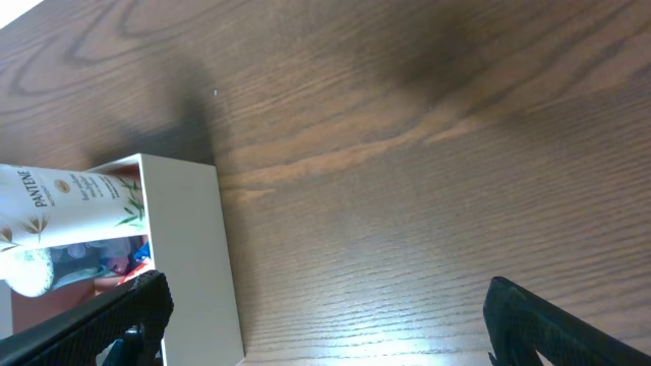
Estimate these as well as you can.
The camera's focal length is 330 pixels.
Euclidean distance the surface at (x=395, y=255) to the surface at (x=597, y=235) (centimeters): 14.0
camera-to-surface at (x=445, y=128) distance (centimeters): 26.4
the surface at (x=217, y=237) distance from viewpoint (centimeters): 31.0
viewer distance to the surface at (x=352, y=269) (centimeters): 28.1
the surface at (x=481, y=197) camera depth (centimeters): 25.2
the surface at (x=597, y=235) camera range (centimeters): 22.6
